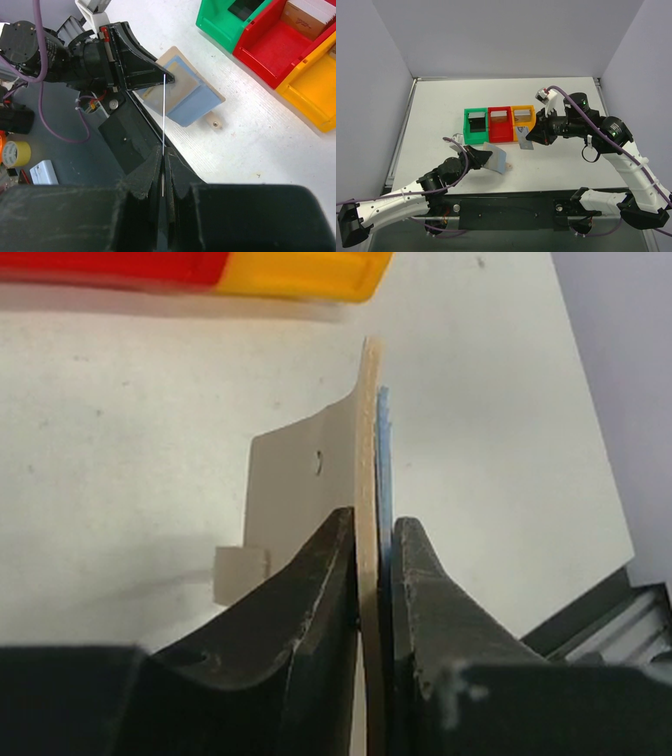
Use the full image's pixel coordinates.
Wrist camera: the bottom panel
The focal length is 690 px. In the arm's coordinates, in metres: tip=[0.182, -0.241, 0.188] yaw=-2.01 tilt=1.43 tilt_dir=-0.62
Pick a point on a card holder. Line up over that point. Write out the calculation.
Card holder: pixel (368, 437)
Where the gripper would land: (17, 625)
Gap right in the picture ≈ -0.024 m, ignoring height (the point only appears right of the landing spot because of the viewpoint)
Gap up in the picture ≈ 0.007 m
Picture right, in the arm's axes = (cos(yaw), sin(yaw)) = (cos(-2.01), sin(-2.01)) = (-0.425, -0.905)
Picture up, in the arm's axes = (-sin(yaw), cos(yaw)) = (0.905, -0.425)
Move = gap right × picture right + gap up × picture up = -0.024 × (-0.425, -0.905) + 0.007 × (0.905, -0.425) = (0.017, 0.019) m
New position = tip + move = (0.182, -0.241) + (0.017, 0.019) = (0.199, -0.222) m
Length of the move = √(0.017² + 0.019²) = 0.025 m
Lined up already (within 0.02 m)? 0.025 ≥ 0.02, so no
